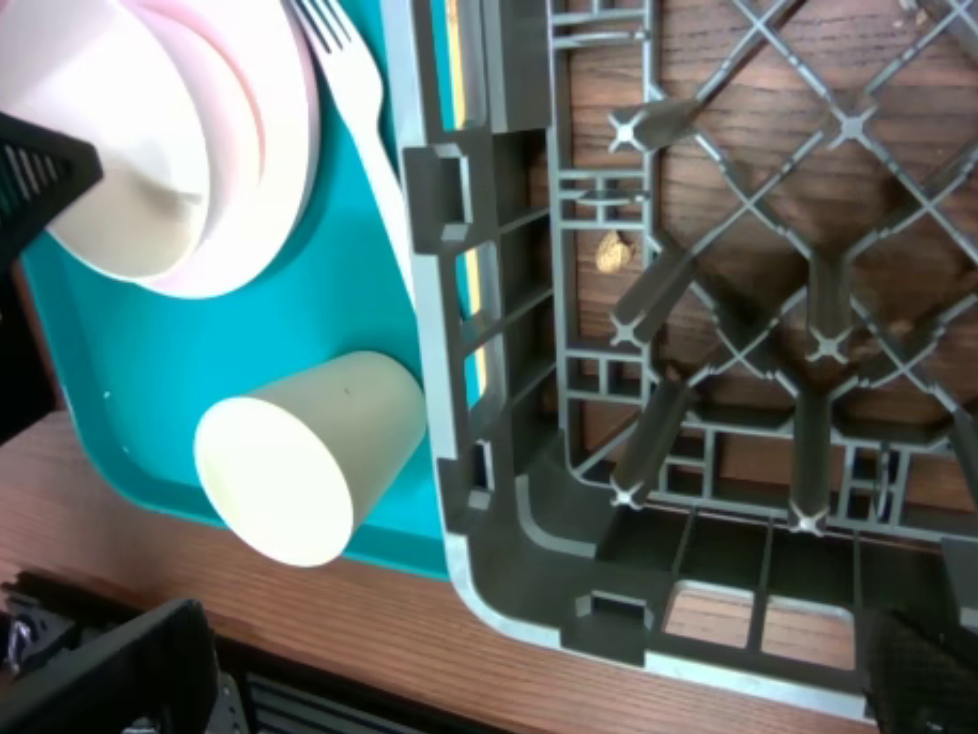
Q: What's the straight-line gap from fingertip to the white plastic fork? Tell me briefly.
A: It measures 265 millimeters.
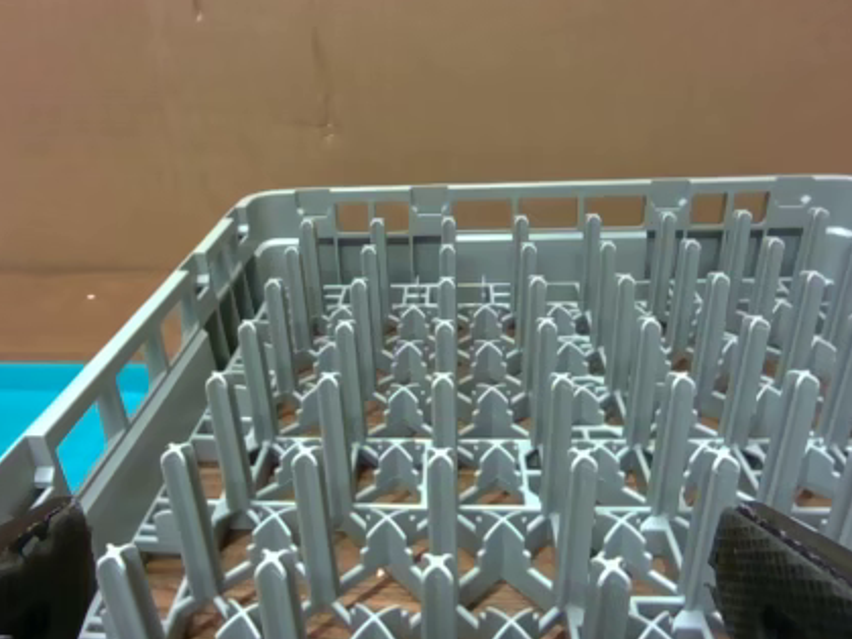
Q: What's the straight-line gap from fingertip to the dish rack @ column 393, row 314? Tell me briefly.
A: It measures 430 millimeters.
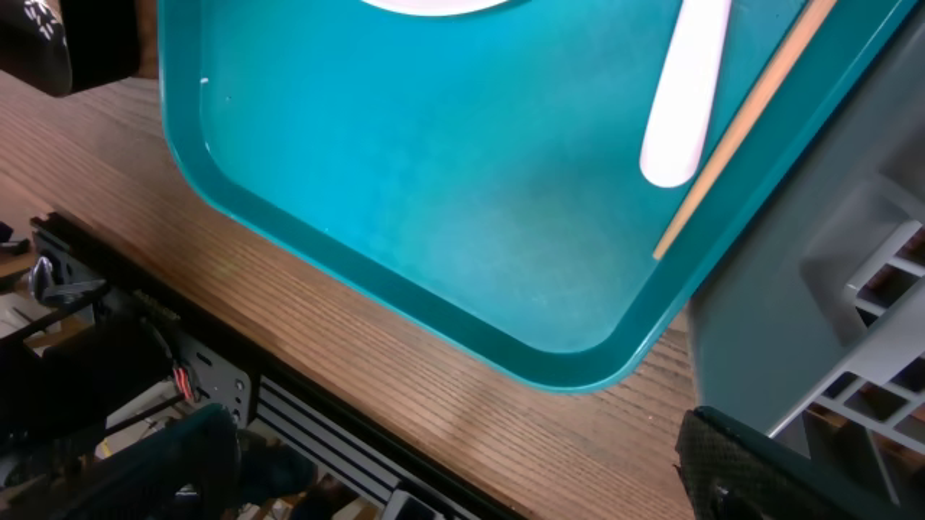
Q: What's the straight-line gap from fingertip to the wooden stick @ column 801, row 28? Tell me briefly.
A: It measures 171 millimeters.
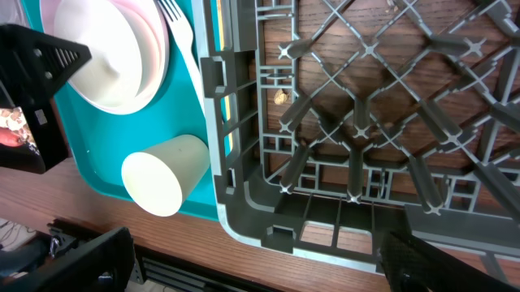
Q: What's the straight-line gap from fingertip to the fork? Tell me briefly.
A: It measures 260 millimeters.
